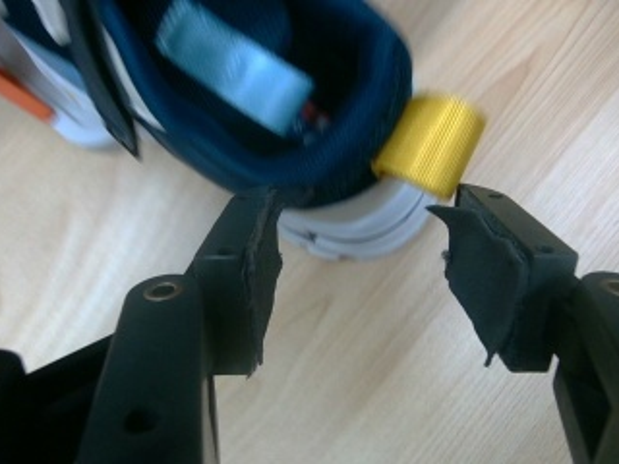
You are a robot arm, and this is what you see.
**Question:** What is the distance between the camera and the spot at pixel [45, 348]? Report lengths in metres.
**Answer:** 0.209m, roughly.

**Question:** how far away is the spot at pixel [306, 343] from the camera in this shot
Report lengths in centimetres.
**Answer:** I'd estimate 19.1cm.

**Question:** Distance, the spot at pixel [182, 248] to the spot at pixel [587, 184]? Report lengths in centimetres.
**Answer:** The distance is about 18.8cm.

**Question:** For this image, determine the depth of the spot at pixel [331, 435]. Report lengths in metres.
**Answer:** The depth is 0.185m.

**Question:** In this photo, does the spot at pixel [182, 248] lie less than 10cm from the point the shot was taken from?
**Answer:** No.

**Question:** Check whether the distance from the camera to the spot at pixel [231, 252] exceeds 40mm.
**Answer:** Yes.

